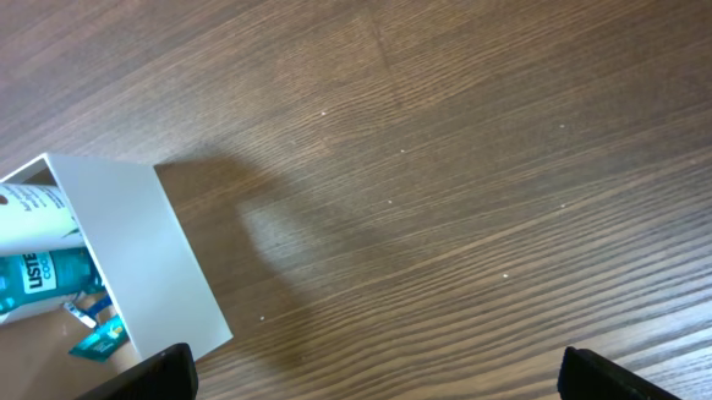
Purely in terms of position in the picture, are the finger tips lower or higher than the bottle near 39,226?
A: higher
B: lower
B
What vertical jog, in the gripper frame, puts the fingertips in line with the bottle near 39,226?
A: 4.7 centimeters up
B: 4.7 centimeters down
B
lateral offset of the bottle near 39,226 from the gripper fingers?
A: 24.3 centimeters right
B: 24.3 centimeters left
B
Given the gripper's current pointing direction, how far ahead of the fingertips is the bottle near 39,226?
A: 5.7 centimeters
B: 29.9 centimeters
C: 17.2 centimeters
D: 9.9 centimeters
C
